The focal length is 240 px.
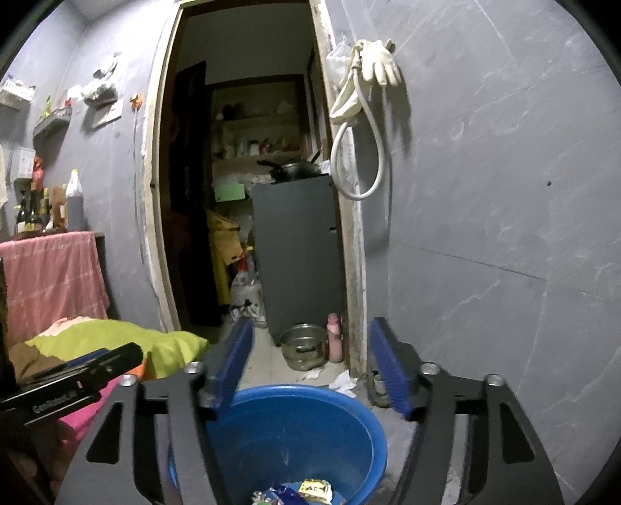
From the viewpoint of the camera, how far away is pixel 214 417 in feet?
0.208

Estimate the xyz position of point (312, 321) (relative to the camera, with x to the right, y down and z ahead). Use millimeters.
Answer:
(23, 328, 1221)

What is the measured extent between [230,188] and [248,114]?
2.469 feet

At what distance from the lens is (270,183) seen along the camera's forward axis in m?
1.090

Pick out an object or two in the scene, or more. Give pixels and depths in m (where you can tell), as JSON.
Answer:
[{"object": "blue plastic tub", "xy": [311, 427], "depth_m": 0.331}, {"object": "pink bottle", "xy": [336, 338], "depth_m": 1.024}, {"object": "steel pot", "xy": [305, 346], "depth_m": 1.012}, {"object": "grey tiled wall", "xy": [485, 233], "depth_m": 0.354}, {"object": "blue packet", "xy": [280, 495]}]

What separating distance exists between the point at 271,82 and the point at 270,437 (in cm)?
245.0

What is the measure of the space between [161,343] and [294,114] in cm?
213.8

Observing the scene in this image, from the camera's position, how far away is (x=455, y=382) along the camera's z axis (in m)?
0.070

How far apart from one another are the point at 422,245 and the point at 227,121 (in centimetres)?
200.4

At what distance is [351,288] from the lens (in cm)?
85.8

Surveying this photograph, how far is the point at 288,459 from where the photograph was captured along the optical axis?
1.120ft

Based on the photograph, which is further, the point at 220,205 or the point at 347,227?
the point at 220,205

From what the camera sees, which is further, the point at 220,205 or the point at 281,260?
the point at 220,205

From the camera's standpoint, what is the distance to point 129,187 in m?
0.664

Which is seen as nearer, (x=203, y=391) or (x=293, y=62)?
(x=203, y=391)

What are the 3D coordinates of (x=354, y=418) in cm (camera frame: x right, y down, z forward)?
(6.4, 22.0, 27.3)

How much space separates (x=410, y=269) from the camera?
668 mm

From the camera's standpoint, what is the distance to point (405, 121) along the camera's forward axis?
548 millimetres
